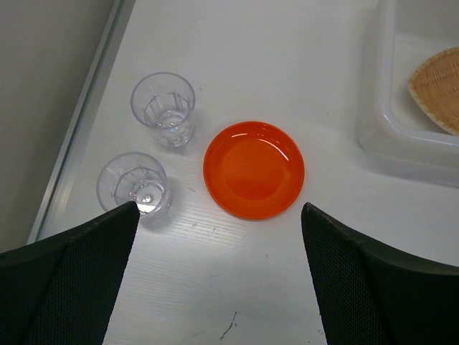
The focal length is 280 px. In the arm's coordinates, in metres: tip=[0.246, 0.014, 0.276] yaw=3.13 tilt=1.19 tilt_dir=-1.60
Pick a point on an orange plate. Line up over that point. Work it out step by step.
Orange plate: at (254, 164)
Going straight down, the gripper lands at: (215, 243)
Error right in the picture ≈ 0.057 m
Error up in the picture ≈ 0.118 m
Picture right, in the arm's axes = (cos(yaw), sin(yaw)) = (cos(3.13), sin(3.13)) = (-1.000, 0.012)
Picture up, in the arm's axes = (-sin(yaw), cos(yaw)) = (-0.012, -1.000)
Move = error right × picture right + error up × picture up = 0.057 × (-1.000, 0.012) + 0.118 × (-0.012, -1.000) = (-0.058, -0.117) m
Goal = tip + move = (0.246, 0.014) + (-0.058, -0.117) = (0.188, -0.103) m
Distance to move = √((-0.058)² + (-0.117)²) = 0.131 m
Lined up already (within 0.02 m)? 0.131 ≥ 0.02, so no
